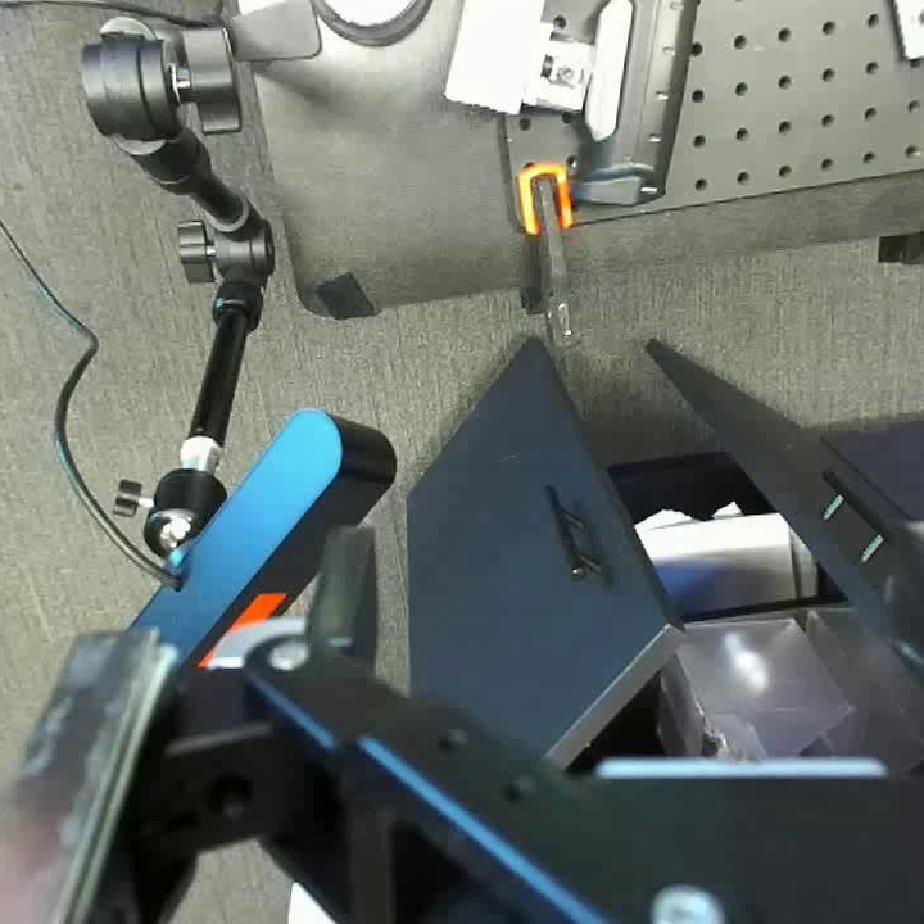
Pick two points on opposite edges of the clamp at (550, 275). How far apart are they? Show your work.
Actual size: about 11.0 cm
Edges: (541, 163), (557, 346)
Size in pixels = sqrt((557 - 541)^2 + (346 - 163)^2) = 184 px
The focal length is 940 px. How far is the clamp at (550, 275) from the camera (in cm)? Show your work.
Depth = focal length * actual size / size in pixels = 940 * 11.0 / 184 = 56.2 cm
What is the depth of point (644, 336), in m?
1.43
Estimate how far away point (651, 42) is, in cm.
52.3
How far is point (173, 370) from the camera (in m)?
1.42
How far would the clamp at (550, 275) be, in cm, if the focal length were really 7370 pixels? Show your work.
Depth = focal length * actual size / size in pixels = 7370 * 11.0 / 184 = 440.6 cm
